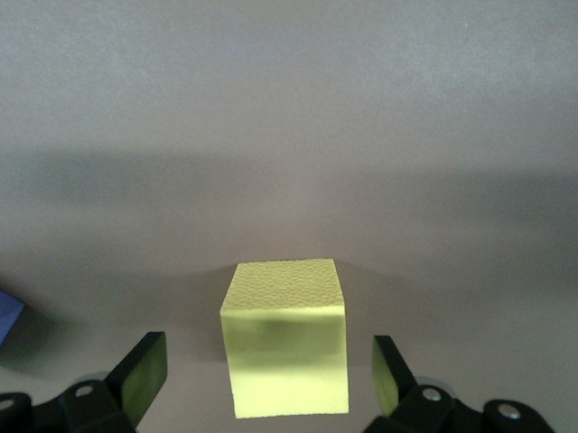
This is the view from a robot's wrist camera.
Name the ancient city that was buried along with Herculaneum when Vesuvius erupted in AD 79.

Pompeii

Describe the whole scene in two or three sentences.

A pale yellow block with a textured top sits on a plain grey surface between two black gripper fingers with greenish inner pads. Part of a blue object shows at the left edge, and soft shadows fall across the surface.

What is the real-world size of the yellow-green block at column 287, row 336 at its longest? Roughly is fine. Say it as you would aloud.

eighty-three millimetres

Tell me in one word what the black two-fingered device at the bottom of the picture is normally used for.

Grasping

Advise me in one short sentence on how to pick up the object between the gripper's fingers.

Close the fingers gently on its left and right sides, since it may be soft, and then lift straight up.

Ignore everything else; how wide is the yellow-green block at column 287, row 336? Roughly is fine. Say it as you would aloud.

fifty-eight millimetres

